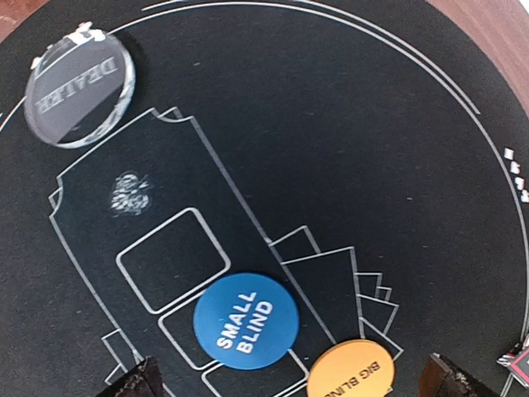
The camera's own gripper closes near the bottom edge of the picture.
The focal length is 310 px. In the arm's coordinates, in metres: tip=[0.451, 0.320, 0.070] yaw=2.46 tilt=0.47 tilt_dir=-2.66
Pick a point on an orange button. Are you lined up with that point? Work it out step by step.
Orange button: pixel (351, 379)
Going straight down, the gripper lands at: (275, 334)
Gap right in the image ≈ 0.039 m
Gap up in the image ≈ -0.031 m
Image right, in the arm's axes = (cos(yaw), sin(yaw)) = (cos(2.46), sin(2.46)) = (-0.777, 0.630)
Image up, in the arm's axes = (-sin(yaw), cos(yaw)) = (-0.630, -0.777)
Move = gap right × image right + gap up × image up = 0.039 × (-0.777, 0.630) + (-0.031) × (-0.630, -0.777) = (-0.011, 0.049) m
Target = tip + move = (0.451, 0.320) + (-0.011, 0.049) = (0.440, 0.369) m
Length of the move = √((-0.011)² + 0.049²) = 0.050 m
Lined up (within 0.02 m)? 0.050 ≥ 0.02, so no
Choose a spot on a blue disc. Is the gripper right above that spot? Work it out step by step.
Blue disc: pixel (245, 313)
Going straight down, the gripper lands at: (275, 334)
Gap right in the image ≈ -0.013 m
Gap up in the image ≈ 0.011 m
Image right, in the arm's axes = (cos(yaw), sin(yaw)) = (cos(2.46), sin(2.46)) = (-0.777, 0.630)
Image up, in the arm's axes = (-sin(yaw), cos(yaw)) = (-0.630, -0.777)
Move = gap right × image right + gap up × image up = -0.013 × (-0.777, 0.630) + 0.011 × (-0.630, -0.777) = (0.003, -0.017) m
Target = tip + move = (0.451, 0.320) + (0.003, -0.017) = (0.454, 0.303) m
Length of the move = √(0.003² + (-0.017)²) = 0.017 m
Lined up (within 0.02 m)? 0.017 < 0.02, so yes
